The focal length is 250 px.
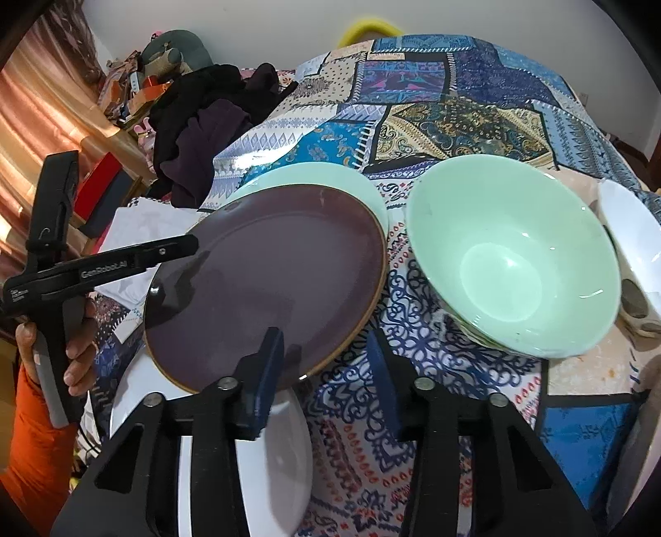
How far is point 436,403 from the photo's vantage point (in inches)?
2.56

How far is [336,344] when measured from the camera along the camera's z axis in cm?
12.7

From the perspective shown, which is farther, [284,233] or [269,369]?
[284,233]

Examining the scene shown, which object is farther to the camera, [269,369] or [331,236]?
[331,236]

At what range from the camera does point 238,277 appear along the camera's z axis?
0.189m

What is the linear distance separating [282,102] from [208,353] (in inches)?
21.72

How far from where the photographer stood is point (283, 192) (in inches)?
8.77

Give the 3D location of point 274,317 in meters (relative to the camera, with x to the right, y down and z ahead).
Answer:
(-0.032, 0.027, 0.159)

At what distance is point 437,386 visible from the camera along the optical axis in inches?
2.88

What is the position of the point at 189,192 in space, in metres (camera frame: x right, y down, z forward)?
(-0.266, -0.163, 0.438)

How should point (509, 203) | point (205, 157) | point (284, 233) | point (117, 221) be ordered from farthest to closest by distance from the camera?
point (117, 221)
point (205, 157)
point (284, 233)
point (509, 203)

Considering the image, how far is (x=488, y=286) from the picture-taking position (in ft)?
0.459

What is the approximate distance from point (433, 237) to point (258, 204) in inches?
6.26

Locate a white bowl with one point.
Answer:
(632, 243)

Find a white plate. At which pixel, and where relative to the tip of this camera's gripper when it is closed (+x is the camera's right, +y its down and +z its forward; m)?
(272, 454), offset (-0.032, 0.072, -0.004)

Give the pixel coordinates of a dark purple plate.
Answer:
[268,280]

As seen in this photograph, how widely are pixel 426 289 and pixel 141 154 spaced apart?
64.86 inches

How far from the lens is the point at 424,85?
0.322 meters

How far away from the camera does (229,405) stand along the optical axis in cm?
6.9

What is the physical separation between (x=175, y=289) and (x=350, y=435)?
176 mm

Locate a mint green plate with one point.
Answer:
(315, 176)

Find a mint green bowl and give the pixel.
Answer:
(511, 260)
